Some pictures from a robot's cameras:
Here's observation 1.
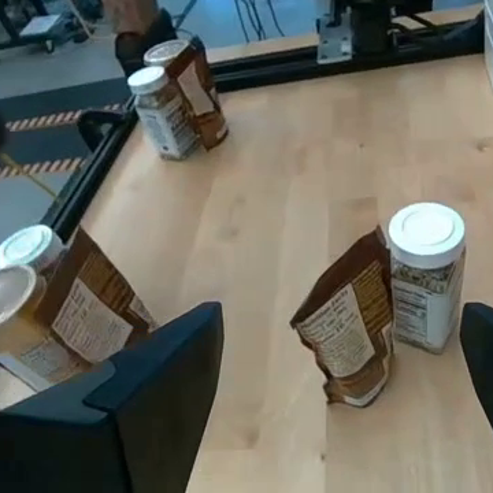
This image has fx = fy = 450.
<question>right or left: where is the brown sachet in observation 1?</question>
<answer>Right</answer>
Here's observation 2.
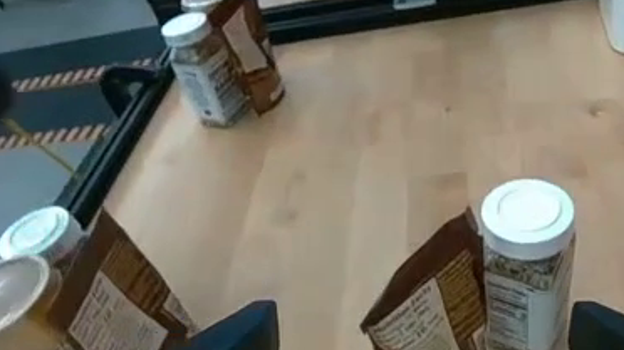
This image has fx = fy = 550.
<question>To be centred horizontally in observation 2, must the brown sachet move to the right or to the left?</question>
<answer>Left</answer>
